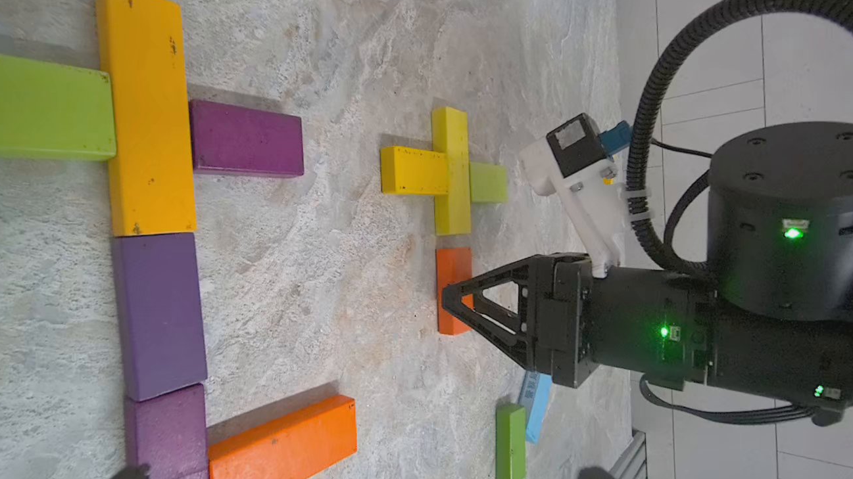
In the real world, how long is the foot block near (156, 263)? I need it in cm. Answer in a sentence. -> Physically, the foot block near (156, 263) is about 5.9 centimetres in length.
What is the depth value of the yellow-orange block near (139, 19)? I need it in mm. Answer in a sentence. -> Looking through the camera, the yellow-orange block near (139, 19) is about 171 millimetres away.
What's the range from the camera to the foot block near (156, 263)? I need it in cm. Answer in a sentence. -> From the lens, the foot block near (156, 263) is about 17.3 centimetres away.
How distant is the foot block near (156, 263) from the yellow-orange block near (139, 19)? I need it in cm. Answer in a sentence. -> The distance separating the yellow-orange block near (139, 19) and the foot block near (156, 263) is roughly 8.9 centimetres.
